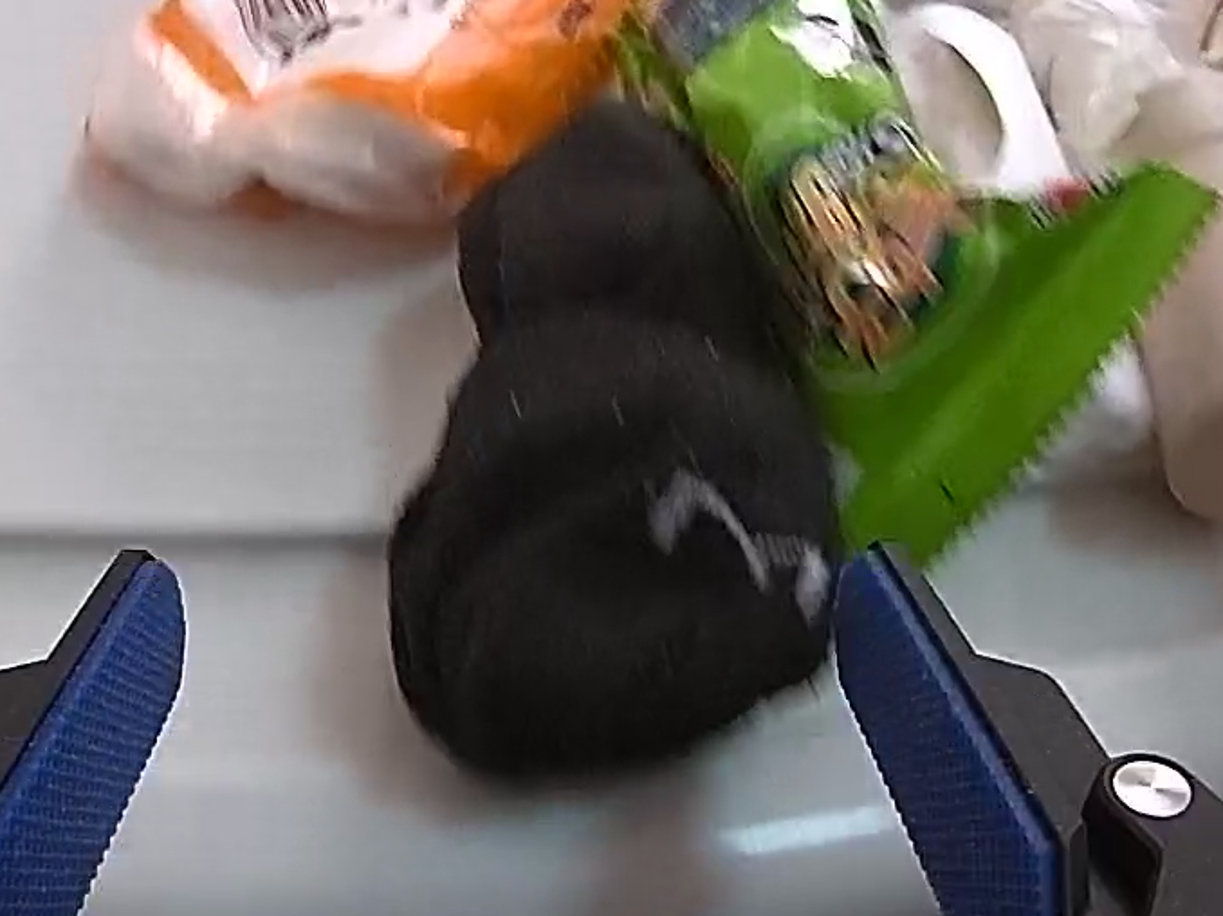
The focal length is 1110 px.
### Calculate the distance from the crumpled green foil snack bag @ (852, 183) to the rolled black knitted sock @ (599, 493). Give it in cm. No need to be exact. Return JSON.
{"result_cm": 6}

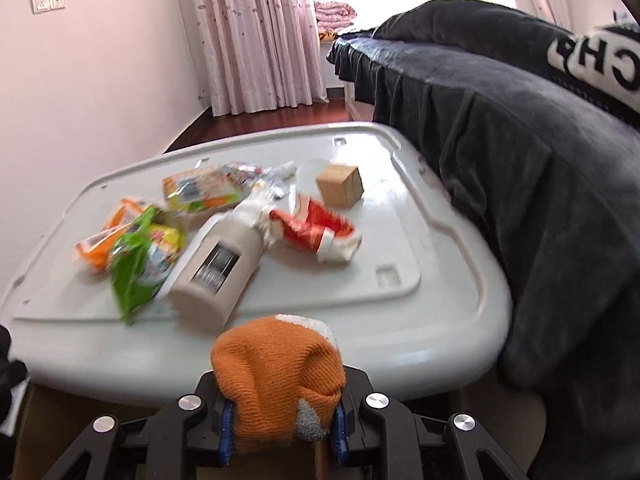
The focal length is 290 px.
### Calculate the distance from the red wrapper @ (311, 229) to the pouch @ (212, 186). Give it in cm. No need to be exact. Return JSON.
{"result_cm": 15}

